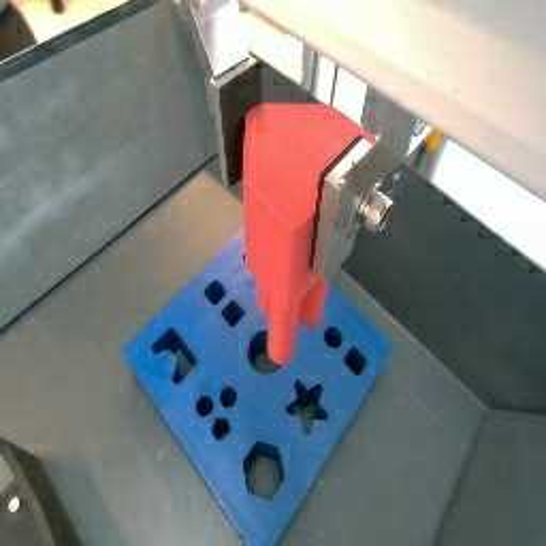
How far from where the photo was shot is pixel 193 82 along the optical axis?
580 mm

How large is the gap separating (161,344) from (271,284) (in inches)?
11.68

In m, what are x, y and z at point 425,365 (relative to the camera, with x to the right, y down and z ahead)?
(0.213, 0.094, 0.445)

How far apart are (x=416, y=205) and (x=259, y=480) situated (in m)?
0.301

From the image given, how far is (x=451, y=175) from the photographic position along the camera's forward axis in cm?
48.9

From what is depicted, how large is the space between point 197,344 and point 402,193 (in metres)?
0.279

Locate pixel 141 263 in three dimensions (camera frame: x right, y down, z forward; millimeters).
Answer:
(-189, -11, 502)

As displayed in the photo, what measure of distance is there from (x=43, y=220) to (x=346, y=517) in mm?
489

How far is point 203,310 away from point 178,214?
0.182 meters

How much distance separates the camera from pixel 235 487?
1.075ft

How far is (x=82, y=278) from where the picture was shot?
0.486 m

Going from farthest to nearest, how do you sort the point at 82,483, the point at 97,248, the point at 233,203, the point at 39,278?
the point at 233,203
the point at 97,248
the point at 39,278
the point at 82,483

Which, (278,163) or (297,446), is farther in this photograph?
(297,446)

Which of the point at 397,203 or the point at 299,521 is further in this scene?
the point at 397,203

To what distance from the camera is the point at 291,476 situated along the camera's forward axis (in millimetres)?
334

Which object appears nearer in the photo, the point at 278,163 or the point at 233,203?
the point at 278,163

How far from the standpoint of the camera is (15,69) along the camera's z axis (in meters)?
0.448

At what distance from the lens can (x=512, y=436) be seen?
1.242 ft

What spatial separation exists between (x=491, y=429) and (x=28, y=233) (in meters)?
0.632

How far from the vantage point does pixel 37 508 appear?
1.013 feet

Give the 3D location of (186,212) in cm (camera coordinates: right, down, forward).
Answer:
(-13.2, -7.5, 54.7)

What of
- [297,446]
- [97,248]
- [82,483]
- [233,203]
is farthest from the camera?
[233,203]

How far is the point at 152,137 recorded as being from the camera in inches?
21.42
